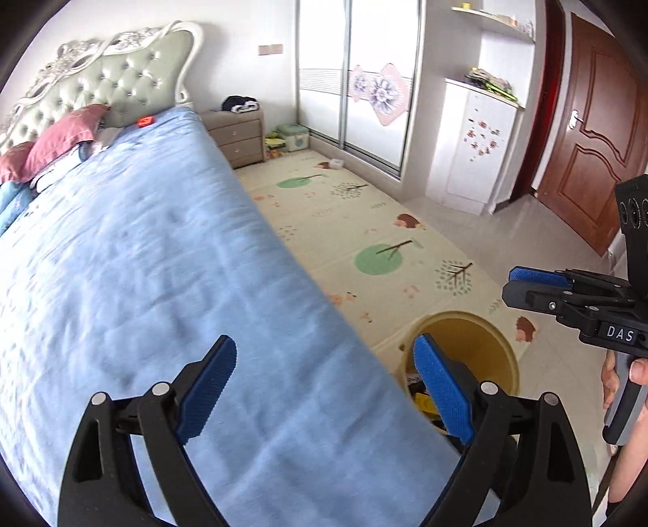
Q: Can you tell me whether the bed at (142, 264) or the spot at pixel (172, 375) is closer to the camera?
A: the spot at pixel (172, 375)
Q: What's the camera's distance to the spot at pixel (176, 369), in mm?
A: 160 millimeters
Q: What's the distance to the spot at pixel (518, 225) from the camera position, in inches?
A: 50.5 inches
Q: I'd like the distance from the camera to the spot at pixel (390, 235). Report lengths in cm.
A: 110.0 centimeters
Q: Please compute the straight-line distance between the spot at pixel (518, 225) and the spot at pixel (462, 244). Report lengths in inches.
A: 26.0 inches
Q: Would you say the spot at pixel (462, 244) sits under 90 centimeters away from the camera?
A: no
